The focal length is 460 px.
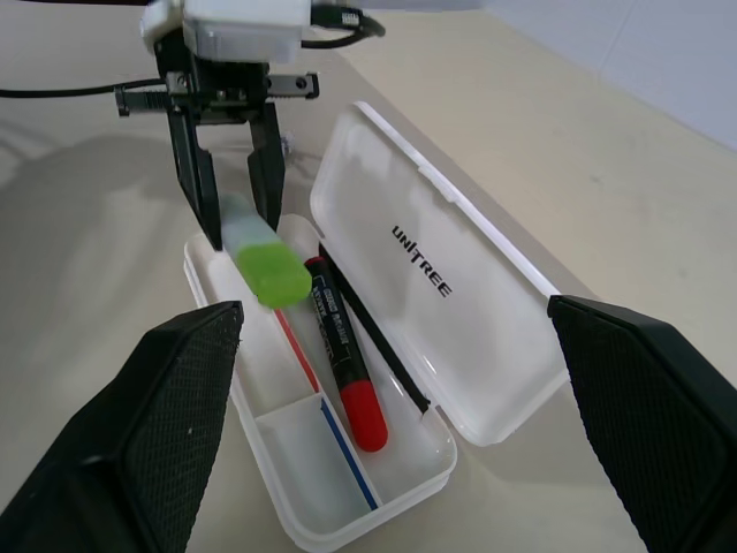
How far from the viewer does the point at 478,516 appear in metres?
0.213

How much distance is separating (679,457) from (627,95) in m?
0.711

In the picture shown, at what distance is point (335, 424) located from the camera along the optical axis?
225 mm

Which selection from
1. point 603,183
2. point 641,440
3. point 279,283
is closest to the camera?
point 641,440

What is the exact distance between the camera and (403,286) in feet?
0.872

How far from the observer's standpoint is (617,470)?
75 mm

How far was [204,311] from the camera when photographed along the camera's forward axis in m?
0.087

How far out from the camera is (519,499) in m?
0.222

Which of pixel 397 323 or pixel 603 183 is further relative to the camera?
pixel 603 183

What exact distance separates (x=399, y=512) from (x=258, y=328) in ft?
0.412

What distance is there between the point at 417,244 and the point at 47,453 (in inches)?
8.30

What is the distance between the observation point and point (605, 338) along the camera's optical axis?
0.079 meters

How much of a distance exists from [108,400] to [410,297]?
211mm

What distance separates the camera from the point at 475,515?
0.700ft

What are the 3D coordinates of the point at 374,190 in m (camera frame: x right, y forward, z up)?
(0.007, 0.272, 0.053)

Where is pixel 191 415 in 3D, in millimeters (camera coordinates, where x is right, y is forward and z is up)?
(-27, 73, -22)

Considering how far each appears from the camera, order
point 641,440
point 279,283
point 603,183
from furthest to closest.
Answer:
point 603,183 → point 279,283 → point 641,440

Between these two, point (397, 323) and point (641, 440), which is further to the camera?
point (397, 323)

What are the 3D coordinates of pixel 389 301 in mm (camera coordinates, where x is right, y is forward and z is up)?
(16, 276, -13)

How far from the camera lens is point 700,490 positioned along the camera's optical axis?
0.192 feet

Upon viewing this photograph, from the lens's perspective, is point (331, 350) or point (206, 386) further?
point (331, 350)

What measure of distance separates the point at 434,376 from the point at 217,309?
0.184 metres

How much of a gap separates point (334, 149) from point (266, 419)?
171 millimetres
